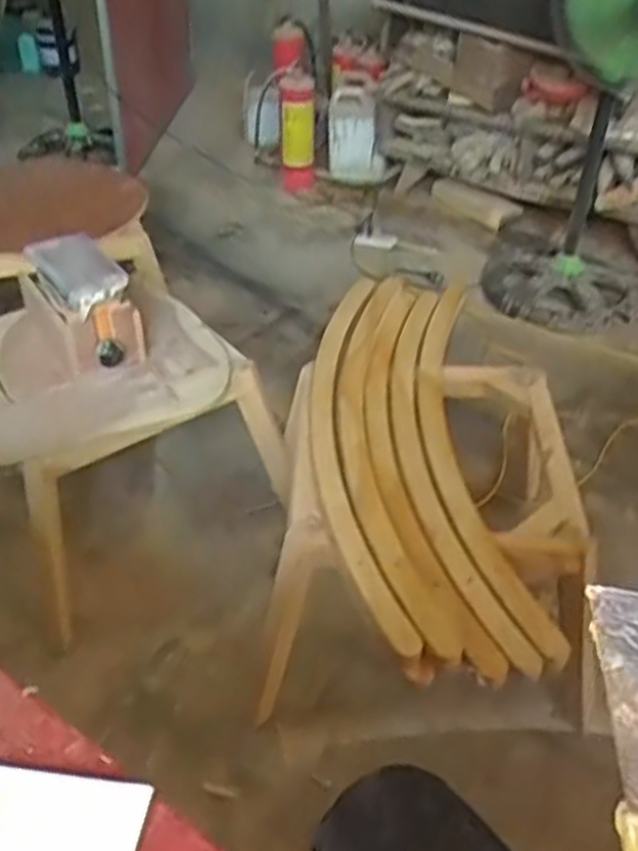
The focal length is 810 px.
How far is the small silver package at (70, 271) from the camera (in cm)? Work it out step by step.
Opposite edges: (27, 246), (88, 317)
True size: about 16.3 cm
Size in pixels = sqrt((88 - 27)^2 + (317 - 246)^2) = 94 px
Depth = focal length * true size / size in pixels = 810 * 16.3 / 94 = 140.5 cm
